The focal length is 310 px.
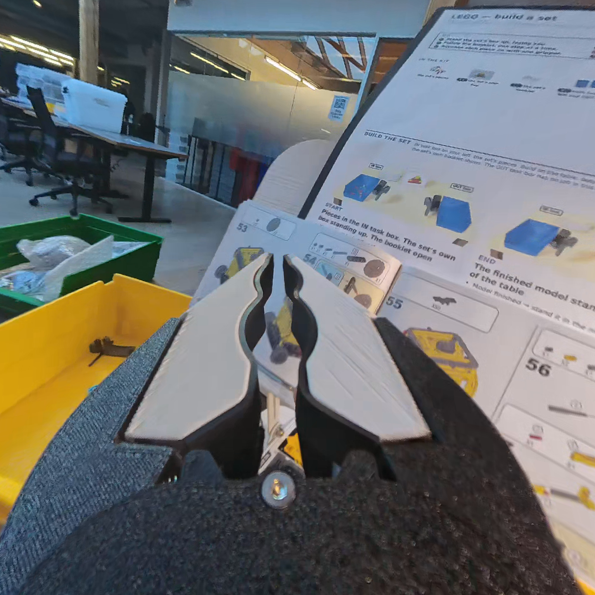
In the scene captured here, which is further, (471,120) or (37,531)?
(471,120)

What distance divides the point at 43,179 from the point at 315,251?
16.133 ft

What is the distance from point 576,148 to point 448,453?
0.281 meters

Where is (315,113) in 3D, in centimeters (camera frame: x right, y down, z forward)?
(22.5, -237.1, 394.2)

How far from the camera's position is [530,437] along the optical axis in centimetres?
20.2

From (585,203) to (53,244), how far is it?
0.703m

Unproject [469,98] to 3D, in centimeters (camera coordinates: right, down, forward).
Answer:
(15.2, -17.8, 28.0)

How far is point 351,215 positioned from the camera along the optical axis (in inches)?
10.95

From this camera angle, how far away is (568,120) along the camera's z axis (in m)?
0.246

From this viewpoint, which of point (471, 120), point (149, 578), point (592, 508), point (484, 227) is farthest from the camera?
point (471, 120)

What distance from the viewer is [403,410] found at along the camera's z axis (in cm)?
7.1

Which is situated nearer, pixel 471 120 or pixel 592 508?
pixel 592 508

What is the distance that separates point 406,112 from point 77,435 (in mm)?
336

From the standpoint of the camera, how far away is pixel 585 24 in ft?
0.942

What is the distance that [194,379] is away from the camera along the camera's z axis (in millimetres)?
75

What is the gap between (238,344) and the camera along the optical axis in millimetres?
85

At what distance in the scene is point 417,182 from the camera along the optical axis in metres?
0.263

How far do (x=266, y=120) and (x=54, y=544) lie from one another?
5.057 m

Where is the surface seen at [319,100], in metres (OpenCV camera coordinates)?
(0.270, -2.503, 3.882)

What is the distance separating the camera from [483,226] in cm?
23.8

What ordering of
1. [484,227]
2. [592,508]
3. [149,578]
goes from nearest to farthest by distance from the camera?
1. [149,578]
2. [592,508]
3. [484,227]

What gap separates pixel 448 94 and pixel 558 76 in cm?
8.3
